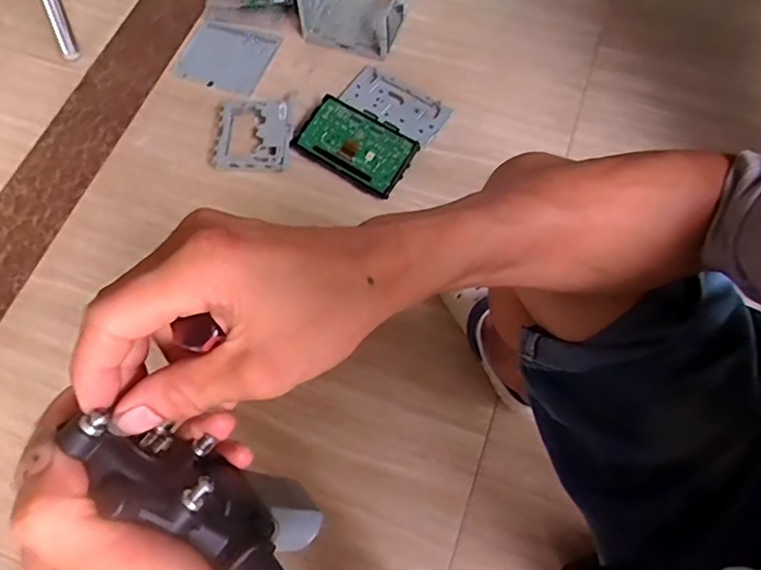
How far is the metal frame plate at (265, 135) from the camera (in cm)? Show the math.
Endpoints: (216, 133), (292, 133)
Physical size ≈ 13.7 cm
Apparent size = 292 - 216 = 76 px
Focal length ≈ 550 px
Depth = focal length × physical size / apparent size = 550 × 13.7 / 76 = 99.1 cm
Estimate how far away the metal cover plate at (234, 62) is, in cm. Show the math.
Endpoints: (185, 46), (267, 66)
Physical size ≈ 16.7 cm
Apparent size = √((267 - 185)² + (66 - 46)²) = 84 px
Depth = focal length × physical size / apparent size = 550 × 16.7 / 84 = 109.3 cm
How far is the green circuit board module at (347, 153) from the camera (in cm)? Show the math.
Endpoints: (306, 120), (402, 177)
Physical size ≈ 19.8 cm
Apparent size = √((402 - 306)² + (177 - 120)²) = 112 px
Depth = focal length × physical size / apparent size = 550 × 19.8 / 112 = 97.2 cm
